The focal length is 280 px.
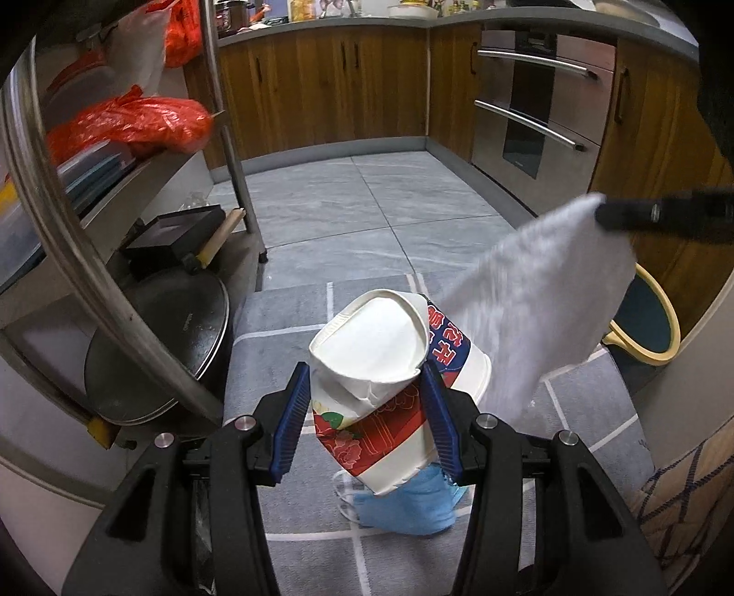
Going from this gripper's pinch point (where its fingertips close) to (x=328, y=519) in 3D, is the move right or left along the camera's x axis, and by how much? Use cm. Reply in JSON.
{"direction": "left", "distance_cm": 3.2}

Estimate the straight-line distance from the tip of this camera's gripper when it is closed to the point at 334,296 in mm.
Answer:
266

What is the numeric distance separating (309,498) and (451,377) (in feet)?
0.65

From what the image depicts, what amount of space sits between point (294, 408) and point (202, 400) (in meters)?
0.27

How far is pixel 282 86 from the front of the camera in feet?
3.39

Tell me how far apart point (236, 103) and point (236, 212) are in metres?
0.93

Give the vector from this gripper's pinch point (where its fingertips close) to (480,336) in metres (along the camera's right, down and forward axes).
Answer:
(0.076, -0.012, 0.040)

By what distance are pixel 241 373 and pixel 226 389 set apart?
27 mm

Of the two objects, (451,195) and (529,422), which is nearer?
(529,422)

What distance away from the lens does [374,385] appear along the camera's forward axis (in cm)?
10.7

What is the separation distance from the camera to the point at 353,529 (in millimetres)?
194

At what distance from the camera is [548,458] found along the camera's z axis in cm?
5.9

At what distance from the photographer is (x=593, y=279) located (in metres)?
0.13

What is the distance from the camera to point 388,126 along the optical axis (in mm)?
1314

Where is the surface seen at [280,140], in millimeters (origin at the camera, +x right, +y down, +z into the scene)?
(-432, -833, 1248)

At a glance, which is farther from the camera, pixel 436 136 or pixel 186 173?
pixel 436 136

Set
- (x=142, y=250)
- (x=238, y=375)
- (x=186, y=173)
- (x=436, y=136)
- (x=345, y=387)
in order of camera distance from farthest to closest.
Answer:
(x=436, y=136)
(x=186, y=173)
(x=142, y=250)
(x=238, y=375)
(x=345, y=387)

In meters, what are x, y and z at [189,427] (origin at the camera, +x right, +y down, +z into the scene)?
(-0.242, 0.175, 0.308)

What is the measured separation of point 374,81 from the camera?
43.42 inches

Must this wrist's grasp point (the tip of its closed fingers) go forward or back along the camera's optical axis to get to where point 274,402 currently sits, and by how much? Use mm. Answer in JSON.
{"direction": "back", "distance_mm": 42}

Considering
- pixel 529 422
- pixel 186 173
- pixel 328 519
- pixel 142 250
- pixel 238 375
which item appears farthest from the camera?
pixel 186 173

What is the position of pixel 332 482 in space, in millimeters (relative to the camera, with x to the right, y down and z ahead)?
(-30, 173, 227)

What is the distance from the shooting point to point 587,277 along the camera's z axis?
128mm

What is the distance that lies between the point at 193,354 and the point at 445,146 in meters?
1.39

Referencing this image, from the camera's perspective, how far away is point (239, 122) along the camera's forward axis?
111.3 cm

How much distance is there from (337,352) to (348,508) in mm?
195

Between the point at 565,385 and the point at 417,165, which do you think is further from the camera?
the point at 417,165
